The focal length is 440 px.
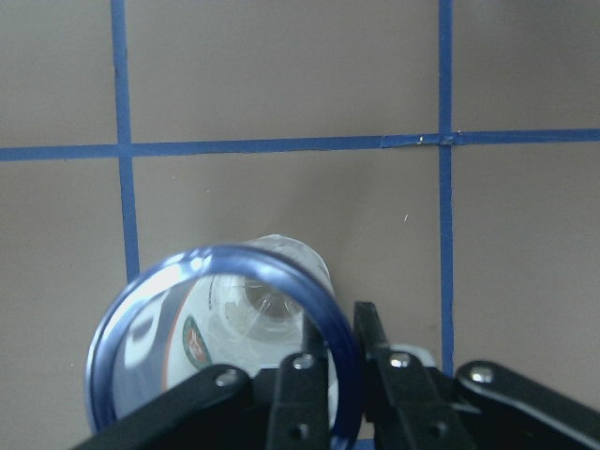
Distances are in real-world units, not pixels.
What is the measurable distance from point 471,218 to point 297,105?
6.29 inches

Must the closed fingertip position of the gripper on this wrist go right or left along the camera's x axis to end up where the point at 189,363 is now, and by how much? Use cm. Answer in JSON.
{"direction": "left", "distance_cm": 6.1}

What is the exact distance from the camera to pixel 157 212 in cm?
33.0

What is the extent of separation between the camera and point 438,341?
34.3cm

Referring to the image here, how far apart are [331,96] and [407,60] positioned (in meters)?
0.06

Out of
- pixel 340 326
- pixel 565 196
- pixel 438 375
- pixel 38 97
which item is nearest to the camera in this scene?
pixel 438 375

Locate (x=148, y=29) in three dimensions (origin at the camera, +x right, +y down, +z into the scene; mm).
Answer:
(-117, -143, 323)

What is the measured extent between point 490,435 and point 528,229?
30.2cm

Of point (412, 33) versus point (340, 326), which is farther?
point (412, 33)

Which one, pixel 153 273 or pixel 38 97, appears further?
pixel 38 97

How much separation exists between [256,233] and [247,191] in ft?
0.11

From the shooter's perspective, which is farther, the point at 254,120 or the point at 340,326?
the point at 254,120

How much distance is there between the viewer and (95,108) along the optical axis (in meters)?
0.32

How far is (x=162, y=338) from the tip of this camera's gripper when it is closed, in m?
0.07

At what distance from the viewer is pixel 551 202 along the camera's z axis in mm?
343

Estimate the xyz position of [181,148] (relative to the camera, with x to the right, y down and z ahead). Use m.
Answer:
(-0.094, -0.056, 0.328)

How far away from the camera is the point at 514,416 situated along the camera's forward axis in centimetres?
10.0

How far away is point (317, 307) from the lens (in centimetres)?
13.7

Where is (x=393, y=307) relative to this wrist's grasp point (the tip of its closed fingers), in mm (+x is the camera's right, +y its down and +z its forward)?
(55, 26, 182)

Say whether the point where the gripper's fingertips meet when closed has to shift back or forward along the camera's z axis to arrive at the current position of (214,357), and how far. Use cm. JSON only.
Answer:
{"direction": "forward", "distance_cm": 4.0}

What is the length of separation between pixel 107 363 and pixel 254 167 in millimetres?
207

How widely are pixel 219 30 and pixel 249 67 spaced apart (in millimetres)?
35

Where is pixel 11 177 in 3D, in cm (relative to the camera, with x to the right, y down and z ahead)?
(-21.9, -3.4, 32.4)

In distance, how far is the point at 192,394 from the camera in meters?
0.10

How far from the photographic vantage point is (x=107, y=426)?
0.297 feet

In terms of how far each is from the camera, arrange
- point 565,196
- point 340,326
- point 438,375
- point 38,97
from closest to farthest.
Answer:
point 438,375 → point 340,326 → point 38,97 → point 565,196

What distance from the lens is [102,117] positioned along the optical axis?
0.33 metres
